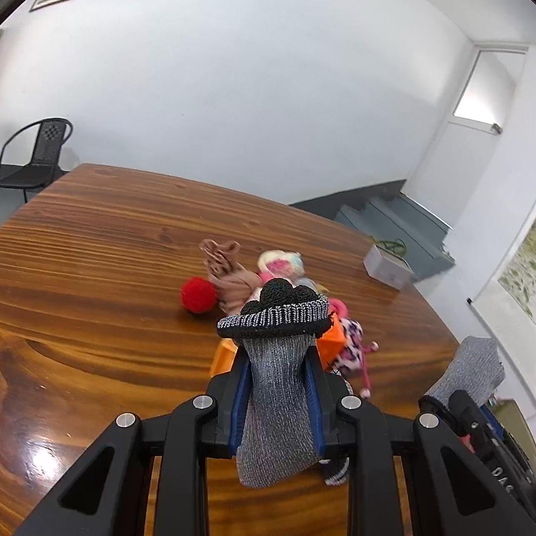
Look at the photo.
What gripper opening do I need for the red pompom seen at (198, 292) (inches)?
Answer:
1.6 in
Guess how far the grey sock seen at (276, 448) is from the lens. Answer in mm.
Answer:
101 mm
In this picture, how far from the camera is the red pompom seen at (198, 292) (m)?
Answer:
0.272 m
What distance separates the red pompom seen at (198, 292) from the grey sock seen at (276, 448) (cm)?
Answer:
20.3 cm
